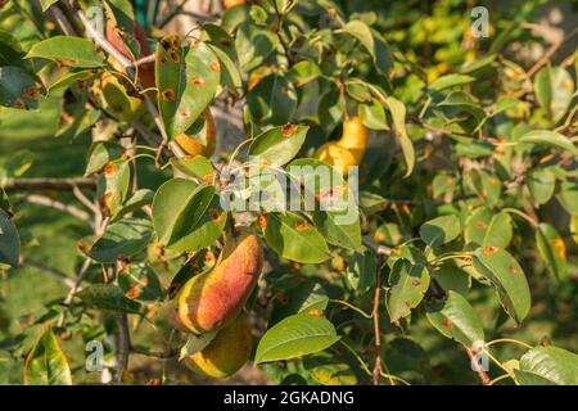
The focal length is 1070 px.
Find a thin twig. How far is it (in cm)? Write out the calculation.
Position in the image: (378, 330)
Endpoints: (378, 269), (378, 384)
Size in pixels = 384 - 269 = 115 px
Real size: about 10.2 cm
Distance from the camera = focal length * real size / size in pixels = 1070 * 10.2 / 115 = 94.9 cm
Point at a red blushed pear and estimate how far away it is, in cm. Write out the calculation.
Position in the image: (221, 285)
Endpoints: (188, 329), (258, 238)
Size in pixels = sqrt((258 - 188)^2 + (329 - 238)^2) = 115 px
Real size: about 9.4 cm
Distance from the camera = focal length * real size / size in pixels = 1070 * 9.4 / 115 = 87.5 cm
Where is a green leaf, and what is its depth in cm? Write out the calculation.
Position in the image: (184, 81)
Endpoints: (177, 135), (193, 41)
Size in pixels = sqrt((193 - 177)^2 + (135 - 41)^2) = 95 px
Real size: about 7.9 cm
Distance from the camera = focal length * real size / size in pixels = 1070 * 7.9 / 95 = 89.0 cm
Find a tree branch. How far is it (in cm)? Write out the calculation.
Position in the image: (49, 184)
Endpoints: (4, 185), (95, 184)
Size in pixels = sqrt((95 - 4)^2 + (185 - 184)^2) = 91 px
Real size: about 11.0 cm
Distance from the camera = focal length * real size / size in pixels = 1070 * 11.0 / 91 = 129.3 cm
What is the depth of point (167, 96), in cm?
88.1
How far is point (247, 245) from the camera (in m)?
0.886
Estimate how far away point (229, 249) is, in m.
0.888
